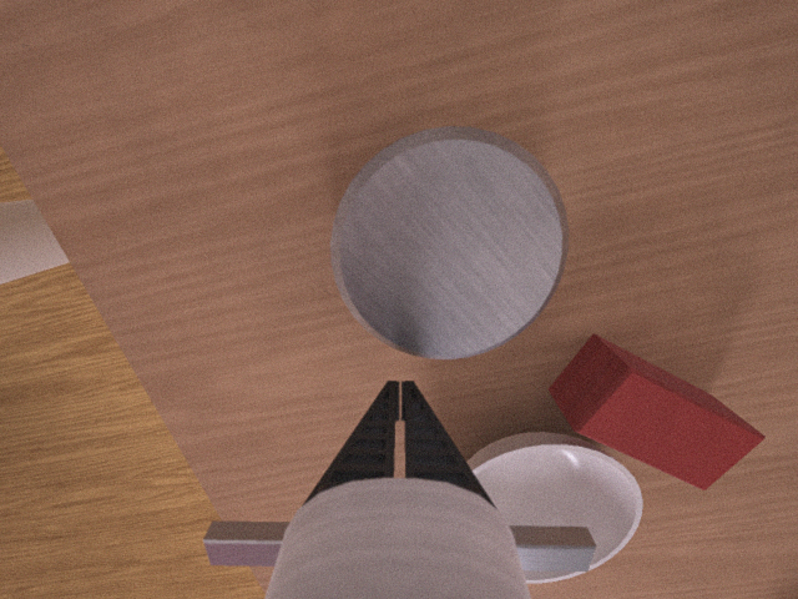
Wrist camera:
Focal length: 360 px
<question>Must the end effector translate rightward to align with the can at <449, 242>? (yes/no)</question>
<answer>yes</answer>
<question>wrist view, fingers at the spot at pixel <301, 491>, up or down?</question>
<answer>down</answer>
<question>Horizontally speaking, is the bowl at <561, 491> right of the tool tip? (yes/no)</question>
<answer>yes</answer>
<question>how far is the bowl at <561, 491> in front of gripper along the direction its pointing
Round it.</question>
<answer>2 cm</answer>
<question>To center the block at <651, 414> on the gripper's axis, what sideways and vertical motion is required? Round it.</question>
<answer>right by 11 cm, then down by 1 cm</answer>
<question>How far is the spot at pixel <301, 491> beyond where the jaws currently end, along the gripper axis? Round it.</question>
<answer>2 cm</answer>
<question>Which one are the fingertips closer to: the spot at pixel <318, 80> or the spot at pixel <792, 559>?</question>
<answer>the spot at pixel <318, 80></answer>
